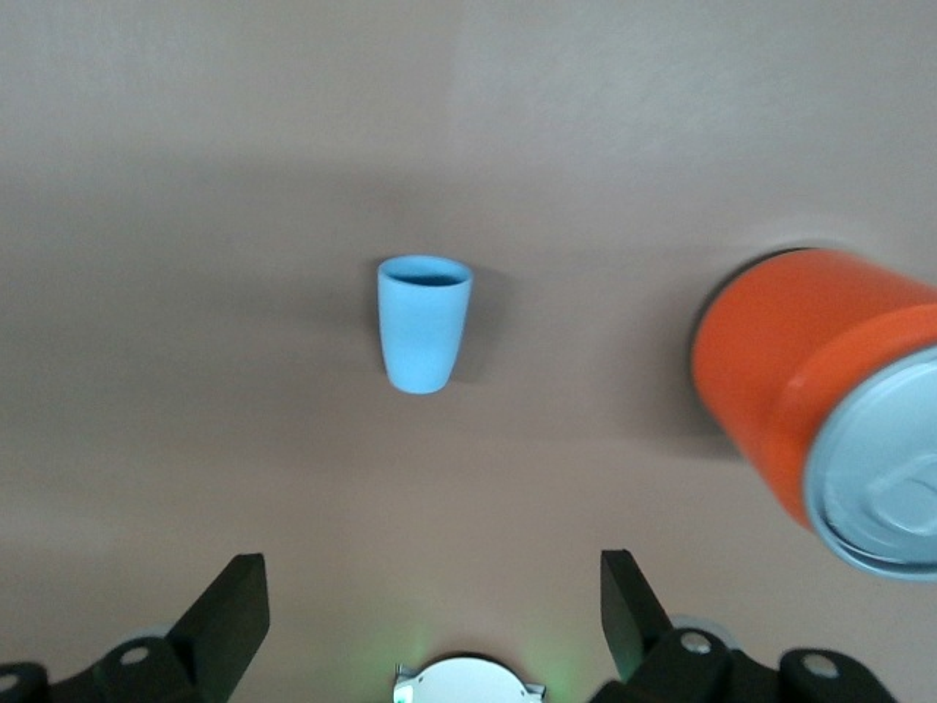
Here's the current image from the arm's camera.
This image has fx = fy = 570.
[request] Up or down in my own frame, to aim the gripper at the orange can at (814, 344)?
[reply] Up
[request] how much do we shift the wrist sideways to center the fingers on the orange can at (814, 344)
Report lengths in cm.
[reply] Right by 23 cm
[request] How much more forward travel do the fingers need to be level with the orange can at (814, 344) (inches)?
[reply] 8 in
